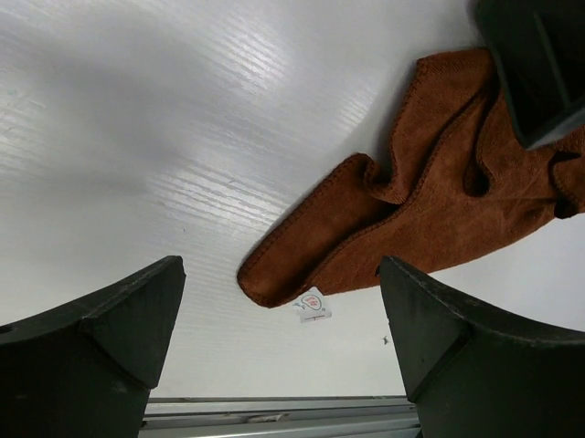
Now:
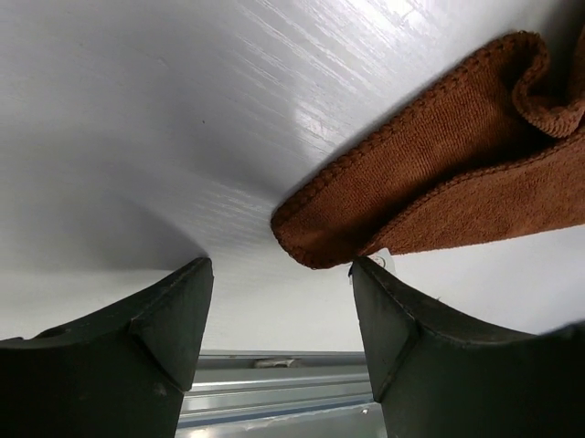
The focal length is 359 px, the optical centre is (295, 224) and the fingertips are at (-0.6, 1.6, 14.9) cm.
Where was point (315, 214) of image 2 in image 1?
[264, 269]
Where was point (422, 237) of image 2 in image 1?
[343, 280]
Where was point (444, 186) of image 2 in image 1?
[345, 242]
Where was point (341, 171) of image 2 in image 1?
[275, 239]
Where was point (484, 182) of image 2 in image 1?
[373, 238]
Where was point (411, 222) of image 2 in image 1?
[331, 269]
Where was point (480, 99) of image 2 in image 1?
[350, 189]
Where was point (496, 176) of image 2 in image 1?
[378, 232]
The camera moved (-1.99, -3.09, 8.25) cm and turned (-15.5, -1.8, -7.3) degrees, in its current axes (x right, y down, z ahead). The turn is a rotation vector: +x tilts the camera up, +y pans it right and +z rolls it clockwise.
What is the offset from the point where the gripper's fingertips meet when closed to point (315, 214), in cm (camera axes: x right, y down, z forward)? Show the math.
In image 1: (264, 269)
Lens distortion: small
With the camera's turn undone = (264, 269) rotated by (15.5, 1.8, 7.3) degrees = (276, 168)
Parallax in y = 168 - 214 = -46 px
Pixels from centre = 168 - 224 = -56 px
Depth = (focal length * move down - pixels from centre * move ahead) / parallax = (359 * (-3.09) - (-56) * 8.25) / (-46) = (-1109.31 - (-462)) / (-46) = -647.31 / (-46) = 14.1 cm
Right of the camera = (x - centre x) * depth / focal length = (315 - 295) * 14.1 / 359 = 0.8 cm
Down from the camera = (y - centre y) * depth / focal length = (214 - 224) * 14.1 / 359 = -0.4 cm
From the fingertips = (right, down, depth) - fingertips = (0.8, -0.4, 14.1) - (-0.6, 1.6, 14.9) = (1.4, -2.0, -0.8) cm
Between the fingers? no
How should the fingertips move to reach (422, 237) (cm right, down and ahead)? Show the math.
In image 1: (343, 280)
Lens distortion: small
With the camera's turn undone = (343, 280) rotated by (15.5, 1.8, 7.3) degrees = (353, 189)
Parallax in x = 353 - 422 = -69 px
Pixels from centre = 353 - 295 = 58 px
Depth = (focal length * move right - pixels from centre * move ahead) / parallax = (359 * (-1.99) - 58 * 8.25) / (-69) = (-714.41 - 478.5) / (-69) = -1192.91 / (-69) = 17.3 cm
Right of the camera = (x - centre x) * depth / focal length = (422 - 295) * 17.3 / 359 = 6.1 cm
Down from the camera = (y - centre y) * depth / focal length = (237 - 224) * 17.3 / 359 = 0.6 cm
From the fingertips = (right, down, depth) - fingertips = (6.1, 0.6, 17.3) - (-0.6, 1.6, 14.9) = (6.7, -1.0, 2.4) cm
Between the fingers? no
